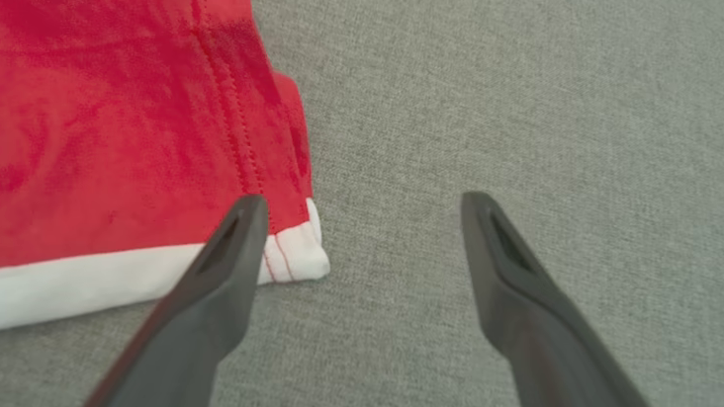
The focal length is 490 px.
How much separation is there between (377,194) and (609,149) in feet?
0.344

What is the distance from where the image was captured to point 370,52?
18.5 cm

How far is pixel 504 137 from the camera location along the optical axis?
0.188 m

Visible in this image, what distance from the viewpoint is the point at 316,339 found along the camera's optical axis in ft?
0.484

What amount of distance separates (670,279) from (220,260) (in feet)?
0.572

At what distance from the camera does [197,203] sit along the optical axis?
0.474ft

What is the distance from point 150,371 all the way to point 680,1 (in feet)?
1.025

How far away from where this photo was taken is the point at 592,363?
6.8 centimetres

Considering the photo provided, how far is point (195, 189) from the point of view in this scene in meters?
0.146

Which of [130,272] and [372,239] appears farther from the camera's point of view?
[372,239]

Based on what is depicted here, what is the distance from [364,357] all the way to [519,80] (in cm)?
12.8

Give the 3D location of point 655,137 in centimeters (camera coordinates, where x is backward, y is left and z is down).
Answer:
(-21.2, -12.7, -2.9)

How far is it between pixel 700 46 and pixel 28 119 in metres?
0.302

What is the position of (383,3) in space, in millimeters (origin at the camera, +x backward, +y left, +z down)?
(-196, -9, -83)

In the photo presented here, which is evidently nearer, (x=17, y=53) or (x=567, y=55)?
(x=17, y=53)

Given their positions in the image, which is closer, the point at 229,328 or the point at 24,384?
the point at 229,328

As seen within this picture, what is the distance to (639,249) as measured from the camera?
0.189 metres

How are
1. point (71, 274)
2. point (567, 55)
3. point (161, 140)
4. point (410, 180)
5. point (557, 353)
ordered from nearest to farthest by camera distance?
1. point (557, 353)
2. point (71, 274)
3. point (161, 140)
4. point (410, 180)
5. point (567, 55)

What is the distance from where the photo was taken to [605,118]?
0.208 metres

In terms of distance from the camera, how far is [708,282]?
19.3cm

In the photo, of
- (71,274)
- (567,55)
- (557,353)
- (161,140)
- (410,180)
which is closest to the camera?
(557,353)

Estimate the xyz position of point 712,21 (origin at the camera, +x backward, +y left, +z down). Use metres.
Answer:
(-0.265, -0.194, -0.101)

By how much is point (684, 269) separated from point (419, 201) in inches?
4.32
